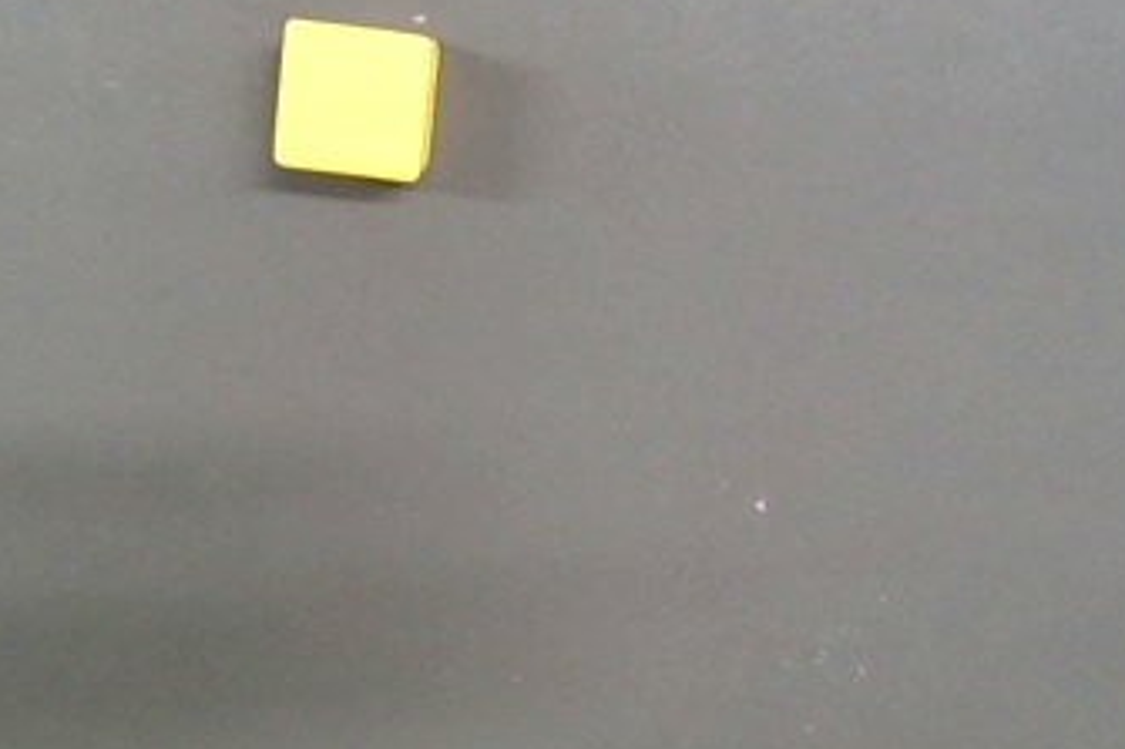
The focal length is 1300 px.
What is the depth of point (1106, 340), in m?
0.522
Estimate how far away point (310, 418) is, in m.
0.521
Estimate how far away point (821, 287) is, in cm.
51.4
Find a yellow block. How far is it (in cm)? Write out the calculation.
Position in the image: (361, 85)
Endpoints: (280, 93), (434, 111)
Size in the image = √((434 - 280)² + (111 - 93)²) = 155 px
Real size ≈ 5.3 cm
Distance = focal length · real size / size in the image = 1300 · 5.3 / 155 = 44.5 cm
